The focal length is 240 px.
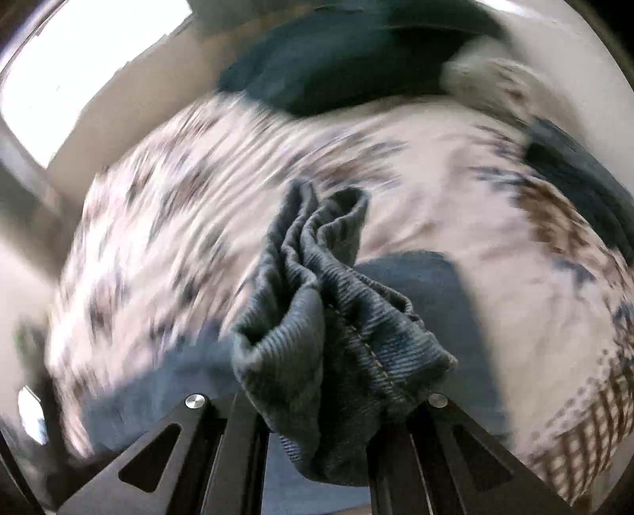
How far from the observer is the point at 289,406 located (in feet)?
0.20

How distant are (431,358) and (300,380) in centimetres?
3.7

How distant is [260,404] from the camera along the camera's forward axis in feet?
0.19

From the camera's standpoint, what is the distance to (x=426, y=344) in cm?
6.1

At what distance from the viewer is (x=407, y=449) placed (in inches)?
2.07

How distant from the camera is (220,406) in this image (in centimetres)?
7.0

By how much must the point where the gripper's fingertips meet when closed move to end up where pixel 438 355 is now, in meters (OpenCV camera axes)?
(0.033, -0.013, -0.070)

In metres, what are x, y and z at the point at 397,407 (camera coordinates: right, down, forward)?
(0.024, 0.042, 0.063)

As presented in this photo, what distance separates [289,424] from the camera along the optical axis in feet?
0.20

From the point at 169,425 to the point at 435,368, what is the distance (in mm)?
82

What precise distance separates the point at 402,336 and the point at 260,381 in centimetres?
4.1

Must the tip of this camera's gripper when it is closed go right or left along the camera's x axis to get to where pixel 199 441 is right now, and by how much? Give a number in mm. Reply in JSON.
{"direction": "left", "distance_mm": 36}

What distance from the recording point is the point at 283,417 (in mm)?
61

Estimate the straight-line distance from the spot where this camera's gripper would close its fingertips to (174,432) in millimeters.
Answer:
90

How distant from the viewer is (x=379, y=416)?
6.4cm

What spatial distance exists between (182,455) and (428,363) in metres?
0.07

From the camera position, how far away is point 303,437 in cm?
6.4

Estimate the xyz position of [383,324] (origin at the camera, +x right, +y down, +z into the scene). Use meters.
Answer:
(0.019, 0.016, 0.069)

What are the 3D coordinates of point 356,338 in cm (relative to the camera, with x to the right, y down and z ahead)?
(1.2, 2.1, 7.2)
